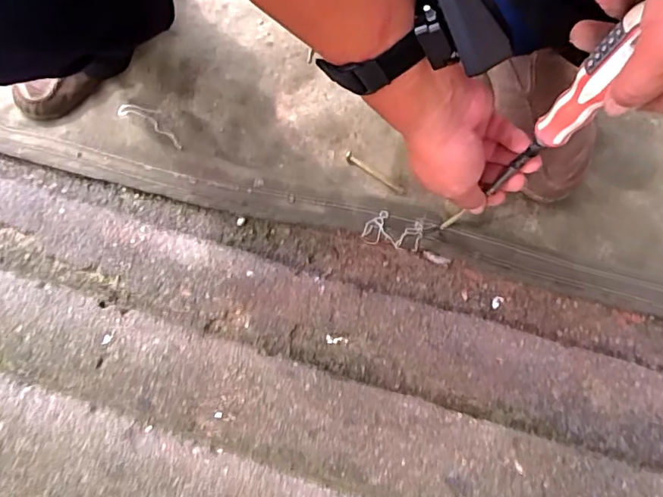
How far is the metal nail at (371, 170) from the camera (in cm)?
56.1
